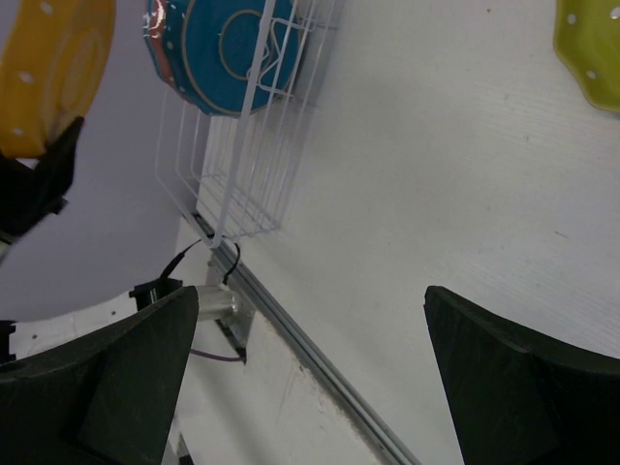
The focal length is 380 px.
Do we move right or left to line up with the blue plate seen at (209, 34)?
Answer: left
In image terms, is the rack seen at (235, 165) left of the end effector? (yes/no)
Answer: yes
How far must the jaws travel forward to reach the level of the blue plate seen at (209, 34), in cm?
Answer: 38.2cm
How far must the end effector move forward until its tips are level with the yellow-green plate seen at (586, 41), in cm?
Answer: 19.3cm
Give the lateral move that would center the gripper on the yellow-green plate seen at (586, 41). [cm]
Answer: right by 19.3cm
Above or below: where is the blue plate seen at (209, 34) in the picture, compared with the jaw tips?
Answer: above
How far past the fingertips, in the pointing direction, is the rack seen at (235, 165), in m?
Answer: 0.308m
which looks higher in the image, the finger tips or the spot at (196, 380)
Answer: the finger tips
